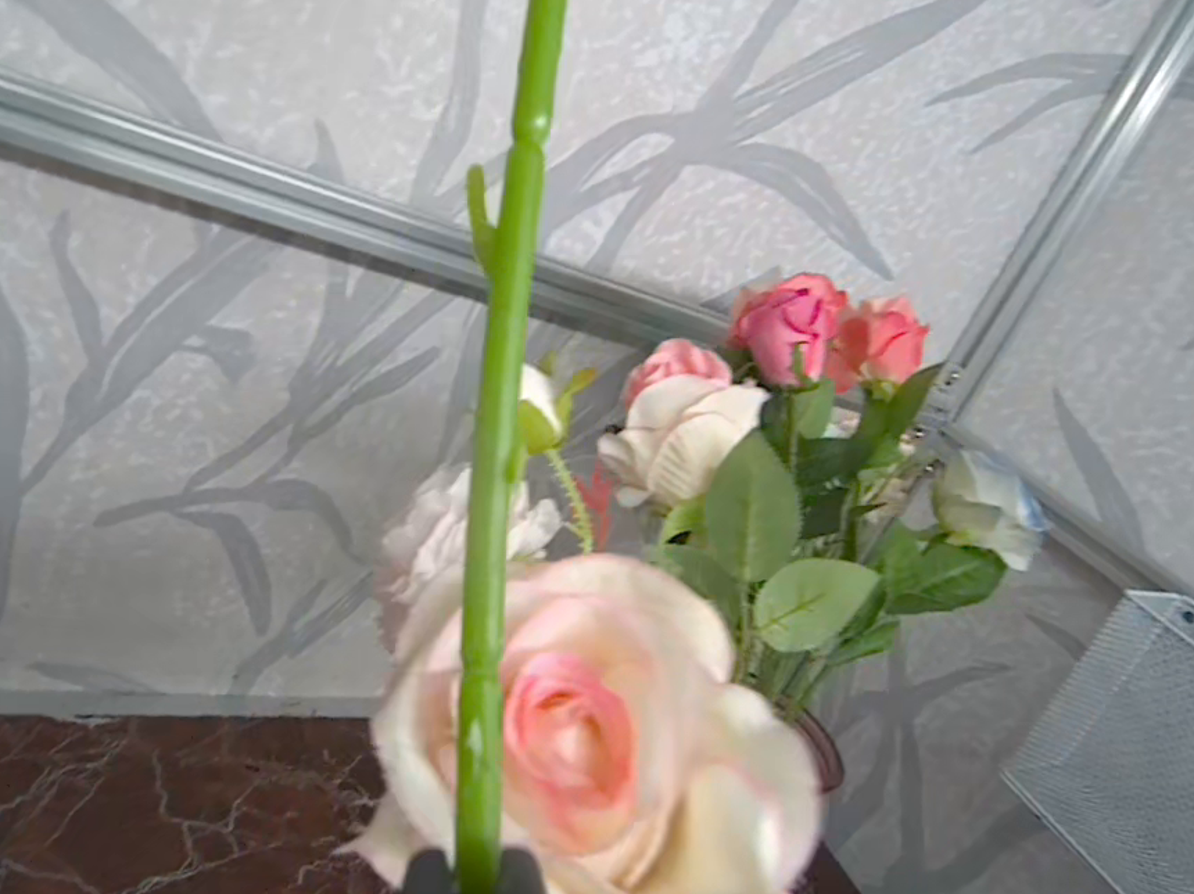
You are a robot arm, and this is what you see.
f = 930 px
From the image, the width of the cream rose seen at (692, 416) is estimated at 0.05 metres.
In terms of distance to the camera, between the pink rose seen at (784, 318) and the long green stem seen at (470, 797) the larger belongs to the pink rose.
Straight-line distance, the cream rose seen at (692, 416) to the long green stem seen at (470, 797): 0.36 metres.
